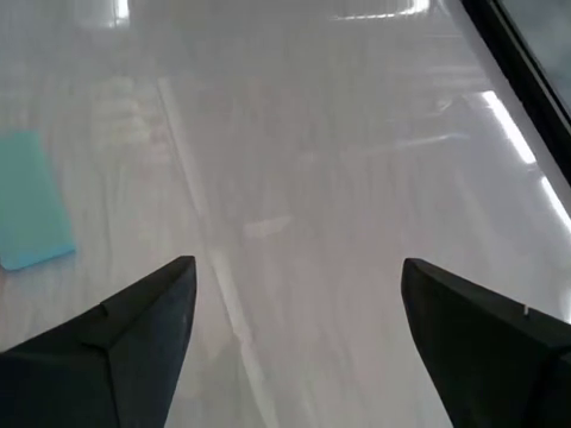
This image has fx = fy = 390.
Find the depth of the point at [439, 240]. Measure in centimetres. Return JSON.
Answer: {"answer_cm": 26}
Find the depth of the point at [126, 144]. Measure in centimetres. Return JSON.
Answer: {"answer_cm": 21}
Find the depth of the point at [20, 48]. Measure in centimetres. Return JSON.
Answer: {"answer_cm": 21}
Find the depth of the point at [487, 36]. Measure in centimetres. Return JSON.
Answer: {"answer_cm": 37}
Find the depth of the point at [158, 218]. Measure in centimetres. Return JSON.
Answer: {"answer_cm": 20}
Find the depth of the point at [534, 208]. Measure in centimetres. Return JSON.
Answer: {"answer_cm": 31}
